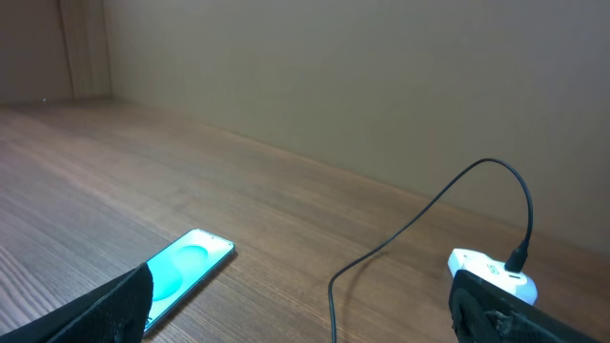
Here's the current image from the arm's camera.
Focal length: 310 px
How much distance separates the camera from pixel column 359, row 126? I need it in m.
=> Somewhere near 0.625 meters.
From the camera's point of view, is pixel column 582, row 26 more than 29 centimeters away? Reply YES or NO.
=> YES.
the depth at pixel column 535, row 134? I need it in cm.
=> It's about 49.2 centimeters away.
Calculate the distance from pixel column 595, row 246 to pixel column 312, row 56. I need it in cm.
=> My estimate is 59.4 centimeters.
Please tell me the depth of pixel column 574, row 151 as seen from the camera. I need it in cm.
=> About 47.5 centimeters.
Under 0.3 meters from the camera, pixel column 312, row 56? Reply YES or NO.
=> NO.
